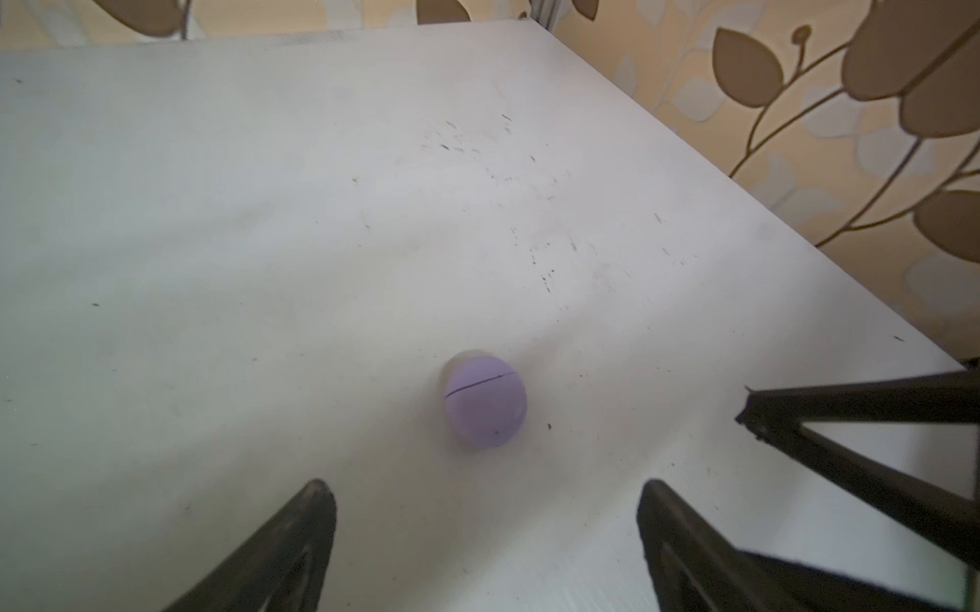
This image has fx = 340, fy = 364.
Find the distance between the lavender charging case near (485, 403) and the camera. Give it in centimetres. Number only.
19.1

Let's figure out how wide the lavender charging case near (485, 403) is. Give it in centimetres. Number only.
4.8

